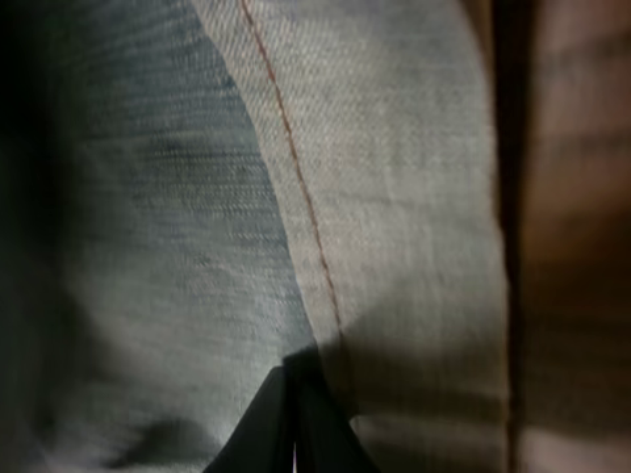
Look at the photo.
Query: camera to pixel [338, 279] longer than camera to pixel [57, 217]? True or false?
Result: False
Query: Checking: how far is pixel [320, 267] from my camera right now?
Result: 0.083 m
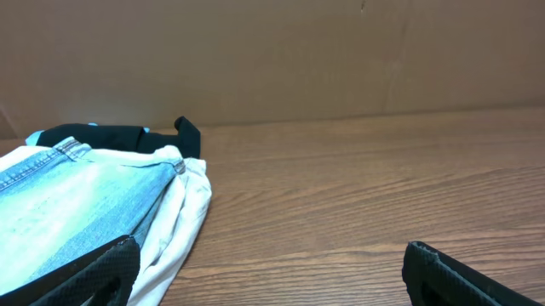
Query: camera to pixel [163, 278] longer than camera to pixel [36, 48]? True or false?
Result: False
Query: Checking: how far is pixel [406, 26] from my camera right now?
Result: 0.554 m
